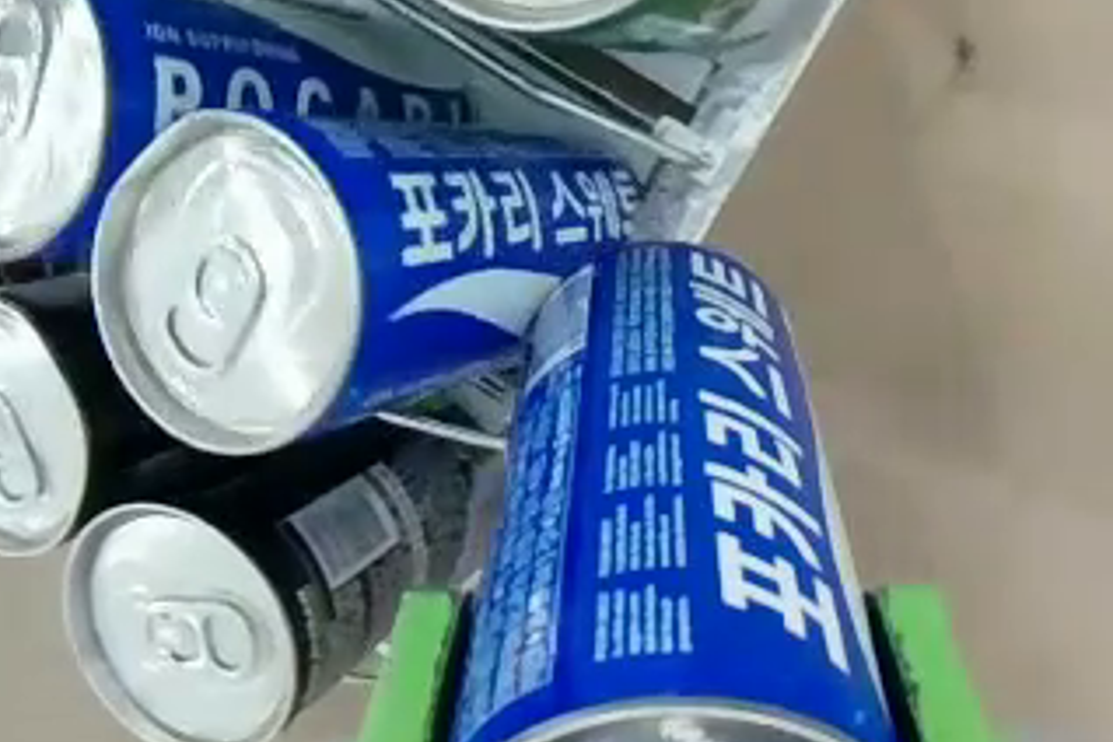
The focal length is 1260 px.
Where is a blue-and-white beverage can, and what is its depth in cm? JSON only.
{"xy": [302, 274], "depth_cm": 17.4}
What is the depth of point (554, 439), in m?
0.16
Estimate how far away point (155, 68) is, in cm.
19.1
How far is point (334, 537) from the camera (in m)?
0.23
